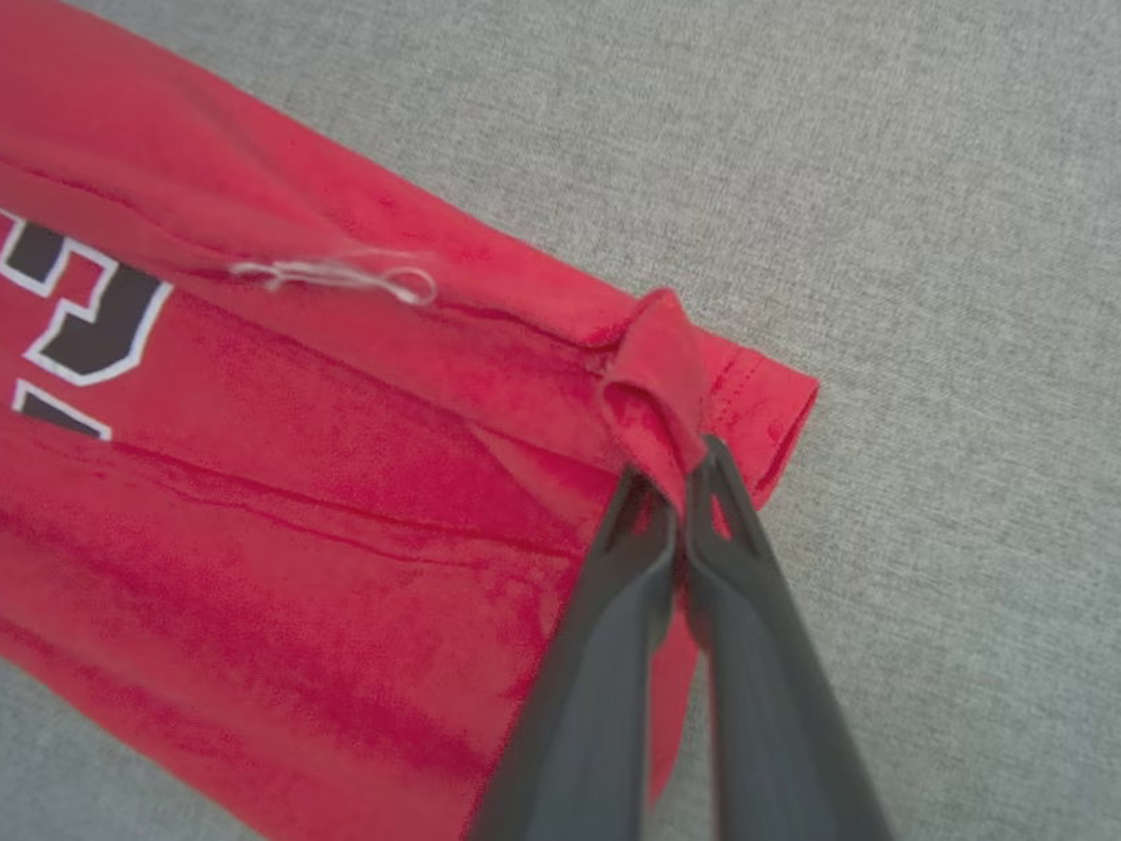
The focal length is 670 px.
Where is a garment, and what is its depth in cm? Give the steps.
Location: (230, 488)
Edge pixels: (48, 685), (313, 133)
Span in pixels = sqrt((313 - 48)^2 + (685 - 133)^2) = 612 px
Real span ≈ 14.3 cm
Depth = focal length * real span / span in pixels = 670 * 14.3 / 612 = 15.7 cm
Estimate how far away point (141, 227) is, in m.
0.15
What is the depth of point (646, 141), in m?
0.17
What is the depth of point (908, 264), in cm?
15.8
